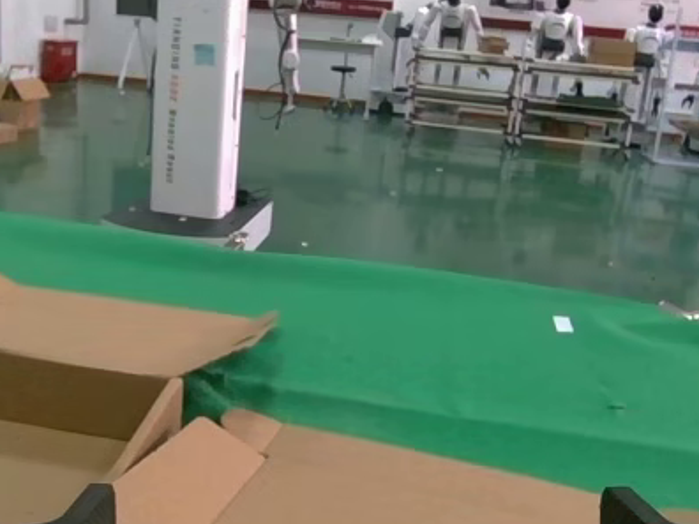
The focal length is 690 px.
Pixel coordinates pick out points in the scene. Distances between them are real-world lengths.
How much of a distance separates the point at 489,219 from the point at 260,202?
59.92 inches

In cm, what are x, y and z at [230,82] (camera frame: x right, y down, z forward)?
(-43.9, -66.3, 248.9)

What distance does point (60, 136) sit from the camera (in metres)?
4.804

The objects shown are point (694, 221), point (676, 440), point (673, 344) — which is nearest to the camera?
point (676, 440)

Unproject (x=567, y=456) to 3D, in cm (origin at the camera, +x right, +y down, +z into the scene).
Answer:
(15.3, 13.7, 50.8)

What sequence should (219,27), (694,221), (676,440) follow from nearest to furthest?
(676,440), (219,27), (694,221)

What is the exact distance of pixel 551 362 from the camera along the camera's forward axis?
2.103 ft

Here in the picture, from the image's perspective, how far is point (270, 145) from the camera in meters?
5.044

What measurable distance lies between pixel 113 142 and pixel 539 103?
3429 millimetres

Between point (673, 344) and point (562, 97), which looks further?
point (562, 97)

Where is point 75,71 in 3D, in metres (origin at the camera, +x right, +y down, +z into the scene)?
(-2.768, -1.921, 6.692)

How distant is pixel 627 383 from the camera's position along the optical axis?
0.615 meters

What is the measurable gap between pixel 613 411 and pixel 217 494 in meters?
0.331

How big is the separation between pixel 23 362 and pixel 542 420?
1.249ft

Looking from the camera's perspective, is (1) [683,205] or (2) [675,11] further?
(2) [675,11]

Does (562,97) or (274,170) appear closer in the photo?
(274,170)

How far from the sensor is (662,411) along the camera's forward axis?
576 millimetres

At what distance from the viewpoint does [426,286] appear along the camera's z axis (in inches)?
30.58

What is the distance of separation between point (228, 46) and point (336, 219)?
1.399 m

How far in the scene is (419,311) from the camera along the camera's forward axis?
0.718m

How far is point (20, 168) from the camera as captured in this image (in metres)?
4.024

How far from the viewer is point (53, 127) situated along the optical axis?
507.3 centimetres

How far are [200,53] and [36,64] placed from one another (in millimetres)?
4716
